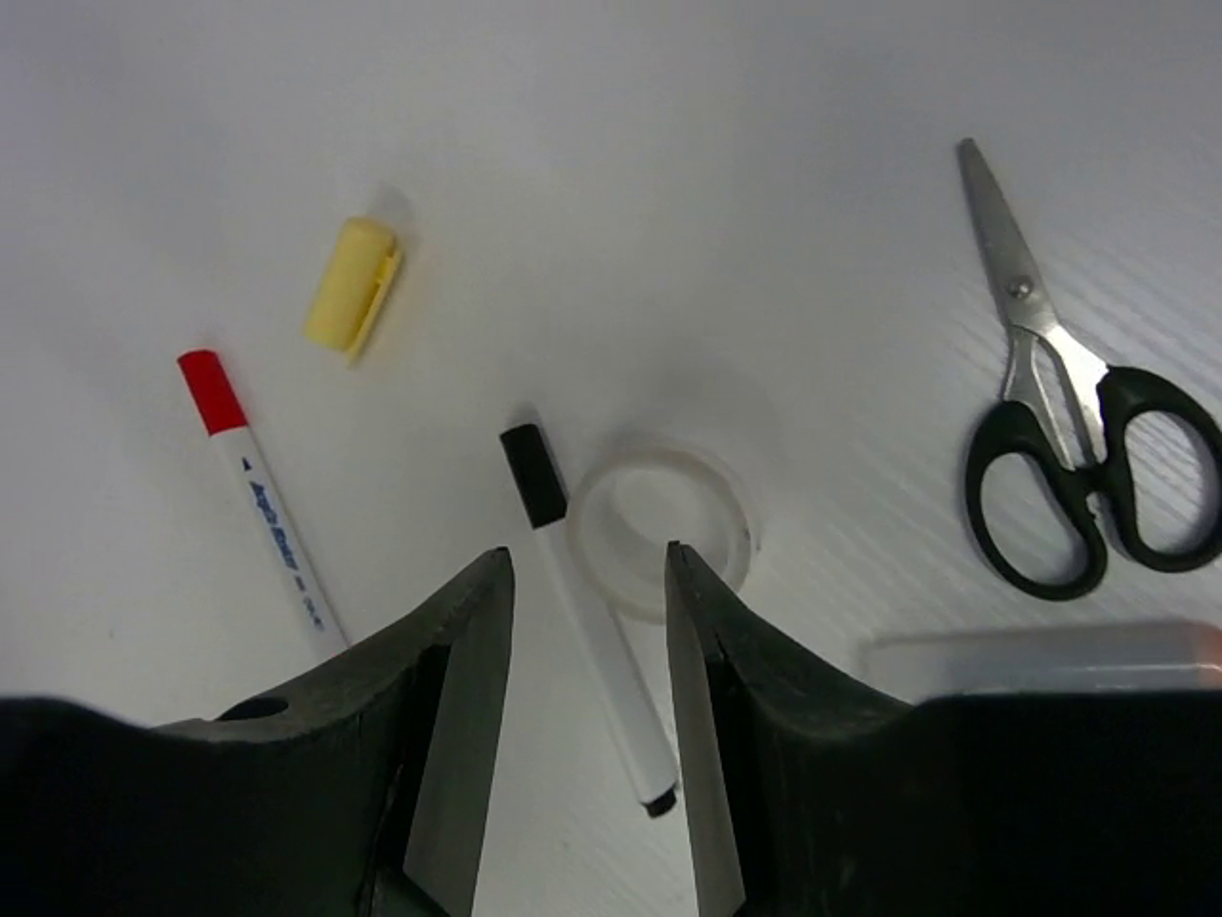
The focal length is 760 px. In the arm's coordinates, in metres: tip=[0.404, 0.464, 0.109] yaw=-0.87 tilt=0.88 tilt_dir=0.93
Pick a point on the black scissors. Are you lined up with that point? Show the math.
Black scissors: at (1110, 396)
Where the gripper would land if it went straight down: (666, 521)
Offset right in the picture: about 0.112 m
Offset up in the picture: about 0.032 m
Picture right, in the arm's axes = (cos(yaw), sin(yaw)) = (cos(-0.87), sin(-0.87)) = (0.645, -0.764)
Picture up, in the arm's axes = (-sin(yaw), cos(yaw)) = (0.764, 0.645)
Move = offset right * picture right + offset up * picture up = 0.112 * (0.645, -0.764) + 0.032 * (0.764, 0.645) = (0.097, -0.065) m
Goal = tip + move = (0.404, 0.464) + (0.097, -0.065) = (0.501, 0.399) m
Distance to move = sqrt(0.097^2 + (-0.065)^2) = 0.117 m
Lined up (within 0.02 m)? 0.117 >= 0.02, so no
